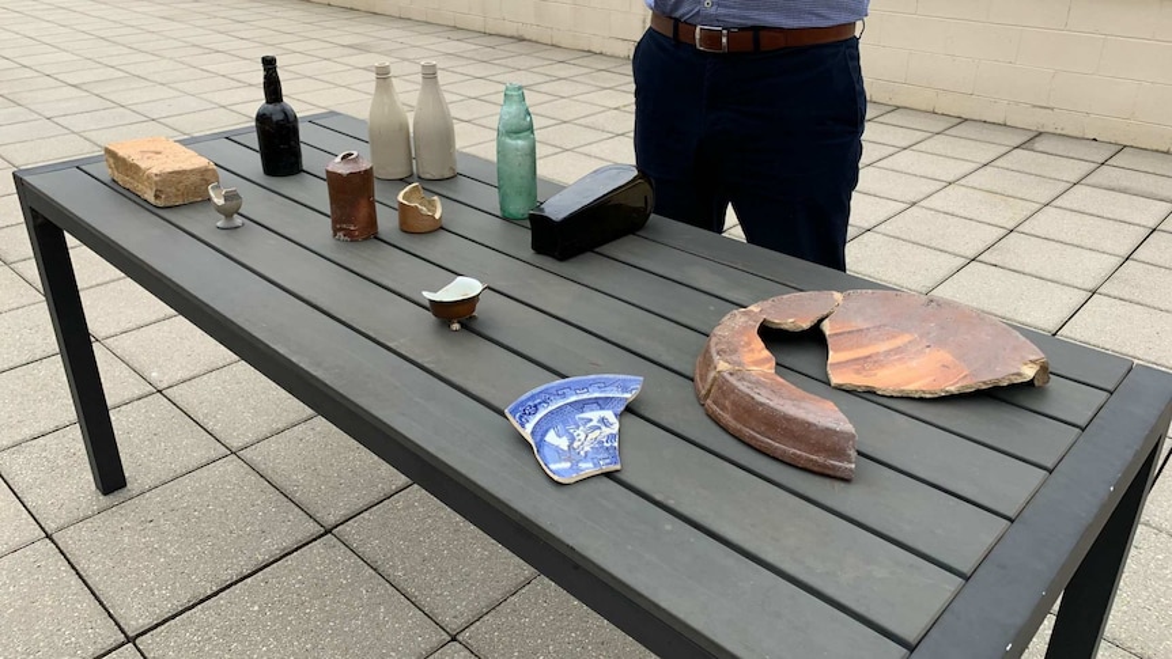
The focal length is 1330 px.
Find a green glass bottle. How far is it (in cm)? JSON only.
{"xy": [515, 156], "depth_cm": 220.5}
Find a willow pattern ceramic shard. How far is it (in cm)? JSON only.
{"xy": [575, 423], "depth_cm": 164.8}
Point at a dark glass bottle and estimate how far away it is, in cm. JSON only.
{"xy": [278, 127], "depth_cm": 242.8}
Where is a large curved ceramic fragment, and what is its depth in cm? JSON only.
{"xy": [923, 348], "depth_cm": 176.1}
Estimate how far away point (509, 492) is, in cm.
155.4
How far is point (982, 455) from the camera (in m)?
1.61
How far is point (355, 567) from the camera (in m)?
2.33
